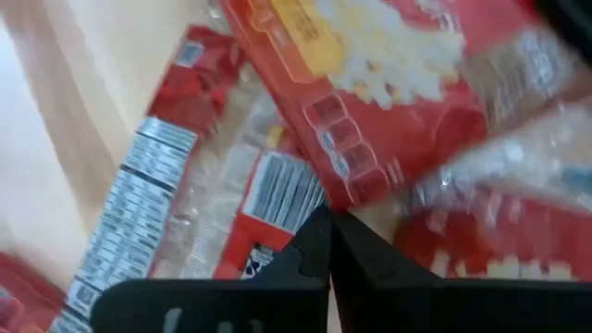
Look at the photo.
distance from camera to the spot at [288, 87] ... 10.7 centimetres.
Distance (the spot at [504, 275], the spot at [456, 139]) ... 4.9 centimetres.
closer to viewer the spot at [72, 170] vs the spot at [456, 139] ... The spot at [456, 139].
